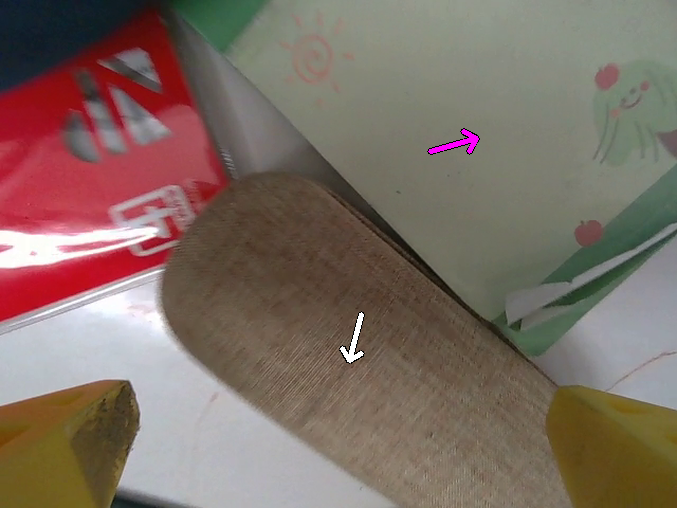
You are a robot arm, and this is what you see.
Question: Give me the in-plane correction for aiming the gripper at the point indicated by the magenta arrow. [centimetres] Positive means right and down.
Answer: (+3.6, -5.0)

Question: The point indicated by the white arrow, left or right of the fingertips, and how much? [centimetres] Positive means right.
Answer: +0.2

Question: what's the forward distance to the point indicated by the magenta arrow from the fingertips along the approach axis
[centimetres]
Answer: 4.6

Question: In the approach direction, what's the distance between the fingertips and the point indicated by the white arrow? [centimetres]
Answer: 1.6

